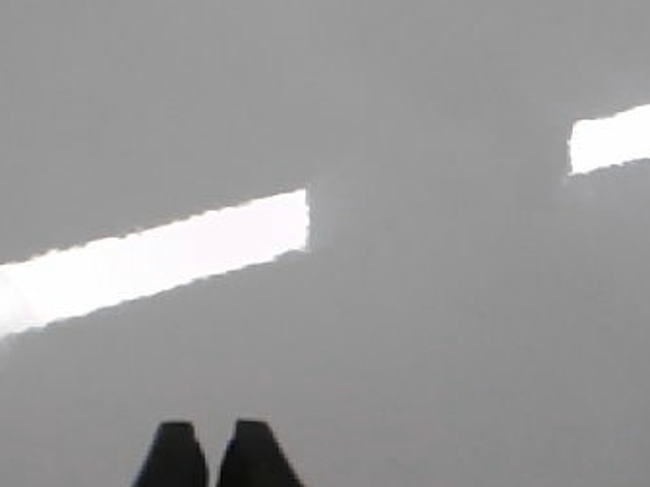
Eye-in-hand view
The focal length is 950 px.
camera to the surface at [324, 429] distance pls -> about 38.3 centimetres
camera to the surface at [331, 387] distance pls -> about 39.5 centimetres
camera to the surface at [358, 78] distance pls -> about 50.6 centimetres
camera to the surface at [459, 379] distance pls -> about 41.8 centimetres
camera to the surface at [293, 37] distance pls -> about 50.7 centimetres
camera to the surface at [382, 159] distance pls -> about 47.8 centimetres
